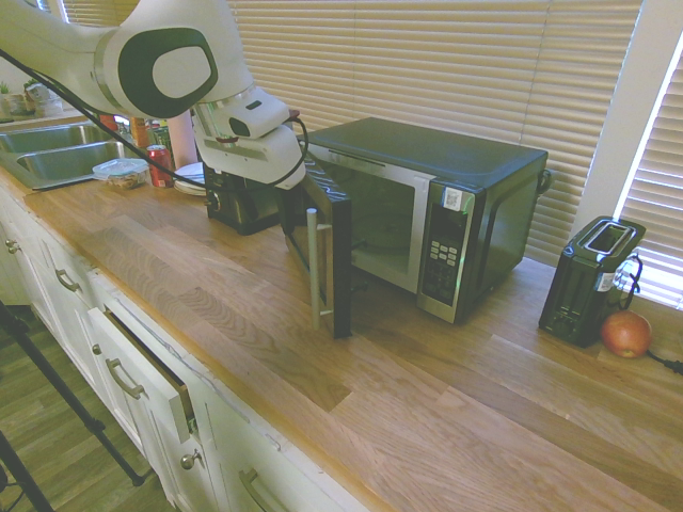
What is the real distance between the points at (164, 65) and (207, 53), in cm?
5.4
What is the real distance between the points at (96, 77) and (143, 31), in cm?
7.5
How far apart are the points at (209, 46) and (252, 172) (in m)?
0.172
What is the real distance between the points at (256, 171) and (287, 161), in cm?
6.5
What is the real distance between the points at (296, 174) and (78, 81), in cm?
26.2
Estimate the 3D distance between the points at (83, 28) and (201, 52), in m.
0.143
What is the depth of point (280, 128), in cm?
53.5
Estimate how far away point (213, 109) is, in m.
0.520
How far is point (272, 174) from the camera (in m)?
0.562
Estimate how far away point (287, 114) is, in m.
0.533
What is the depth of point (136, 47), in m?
0.411
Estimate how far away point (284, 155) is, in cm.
53.3
